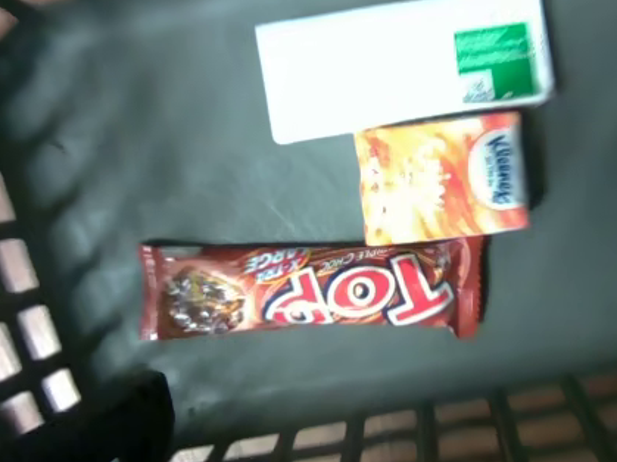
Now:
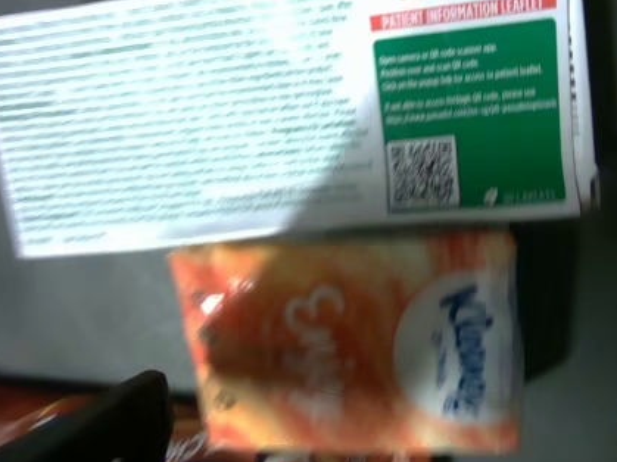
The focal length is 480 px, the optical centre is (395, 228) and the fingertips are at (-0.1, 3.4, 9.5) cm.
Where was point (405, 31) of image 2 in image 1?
[467, 27]
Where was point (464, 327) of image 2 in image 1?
[499, 156]
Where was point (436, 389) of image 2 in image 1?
[488, 190]
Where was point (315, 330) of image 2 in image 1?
[430, 162]
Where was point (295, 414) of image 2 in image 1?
[417, 212]
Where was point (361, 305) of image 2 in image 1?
[452, 147]
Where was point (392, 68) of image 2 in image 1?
[461, 43]
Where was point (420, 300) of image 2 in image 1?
[479, 143]
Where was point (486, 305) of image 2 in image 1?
[509, 143]
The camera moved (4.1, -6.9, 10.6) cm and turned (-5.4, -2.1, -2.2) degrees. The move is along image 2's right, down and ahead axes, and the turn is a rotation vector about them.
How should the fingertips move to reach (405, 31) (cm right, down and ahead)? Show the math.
In image 1: (467, 27)
Lens distortion: small
Corrected for the turn = (467, 27) rotated by (5.4, 2.1, 2.2) degrees = (498, -27)
Shift in x = 498 - 405 = 93 px
Pixels from centre = 498 - 395 = 103 px
Depth = (focal length × move right - pixels from centre × move ahead) / shift = (480 × 4.1 - 103 × 10.6) / 93 = (1968 - 1091.8) / 93 = 876.2 / 93 = 9.4 cm
Right of the camera = (x - centre x) × depth / focal length = (405 - 395) × 9.4 / 480 = 0.2 cm
Down from the camera = (y - centre y) × depth / focal length = (31 - 228) × 9.4 / 480 = -3.9 cm
From the fingertips = (right, down, depth) - fingertips = (0.2, -3.9, 9.4) - (-0.1, 3.4, 9.5) = (0.3, -7.3, -0.1) cm
Between the fingers? no
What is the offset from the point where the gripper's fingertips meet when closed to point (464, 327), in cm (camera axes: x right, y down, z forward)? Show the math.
In image 1: (499, 156)
Lens distortion: small
Corrected for the turn = (499, 156) rotated by (5.4, 2.1, 2.2) degrees = (523, 113)
Shift in y = 113 - 327 = -214 px
Pixels from centre = 113 - 228 = -115 px
Depth = (focal length × move down - pixels from centre × move ahead) / shift = (480 × (-6.9) - (-115) × 10.6) / (-214) = (-3312 - (-1219)) / (-214) = -2093 / (-214) = 9.8 cm
Right of the camera = (x - centre x) × depth / focal length = (464 - 395) × 9.8 / 480 = 1.4 cm
Down from the camera = (y - centre y) × depth / focal length = (327 - 228) × 9.8 / 480 = 2.0 cm
From the fingertips = (right, down, depth) - fingertips = (1.4, 2.0, 9.8) - (-0.1, 3.4, 9.5) = (1.5, -1.4, 0.3) cm
Between the fingers? maybe
